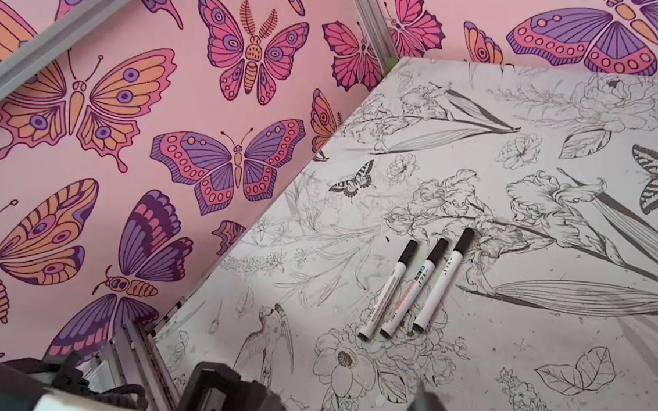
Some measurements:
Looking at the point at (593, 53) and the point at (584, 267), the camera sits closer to the point at (584, 267).
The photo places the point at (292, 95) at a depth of 78.1 centimetres.
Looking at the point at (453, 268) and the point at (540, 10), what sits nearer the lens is the point at (453, 268).
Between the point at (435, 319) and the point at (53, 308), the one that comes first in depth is the point at (435, 319).
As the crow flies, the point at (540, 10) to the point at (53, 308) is 86.6 centimetres.
